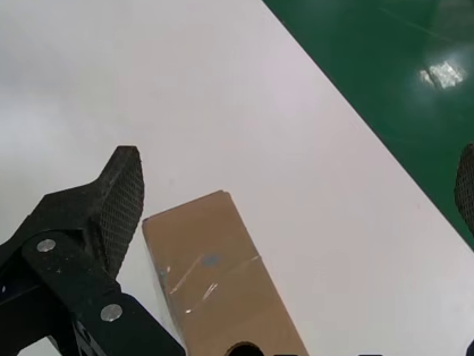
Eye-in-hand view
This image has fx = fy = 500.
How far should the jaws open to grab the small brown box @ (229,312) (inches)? I'd say 1.9 in.
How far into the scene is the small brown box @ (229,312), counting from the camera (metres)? It's roughly 0.229 m from the lens.
